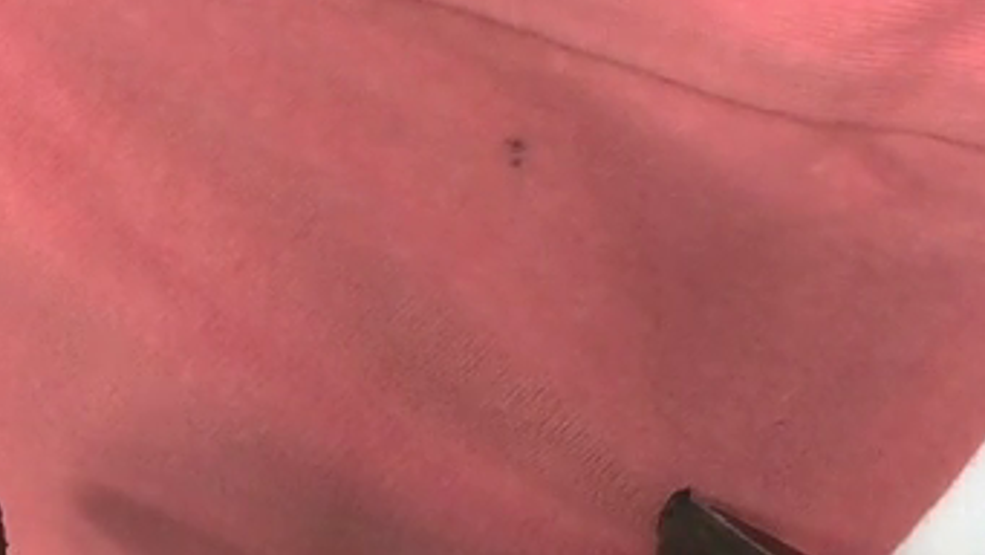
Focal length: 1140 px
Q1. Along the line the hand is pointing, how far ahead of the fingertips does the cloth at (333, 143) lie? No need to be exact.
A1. 0.03 meters along the approach axis.

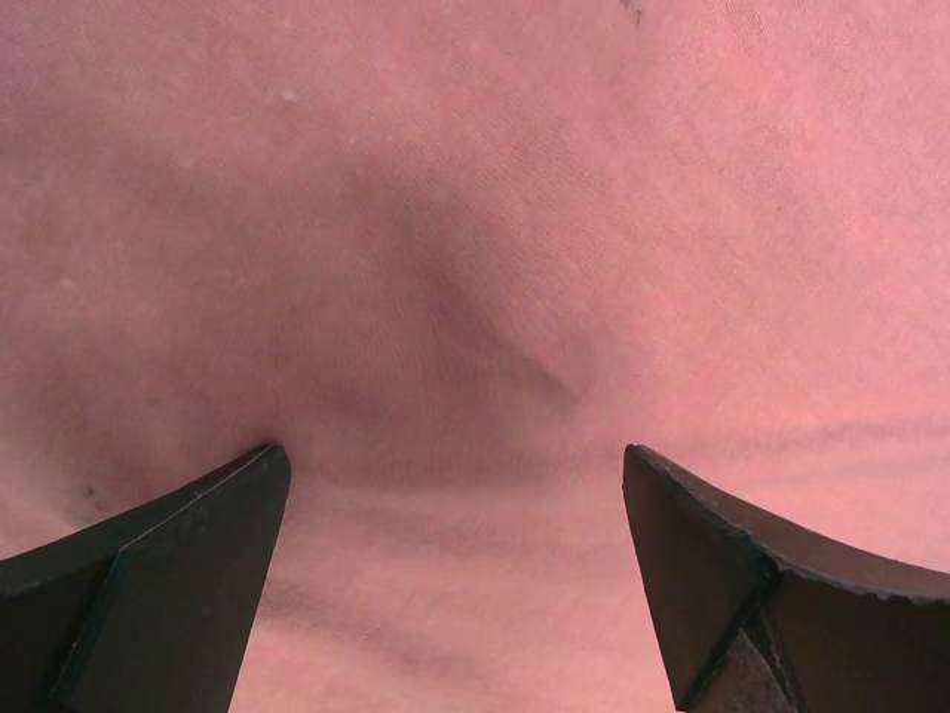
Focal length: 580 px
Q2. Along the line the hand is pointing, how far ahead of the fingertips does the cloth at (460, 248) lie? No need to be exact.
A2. 0.04 meters along the approach axis.

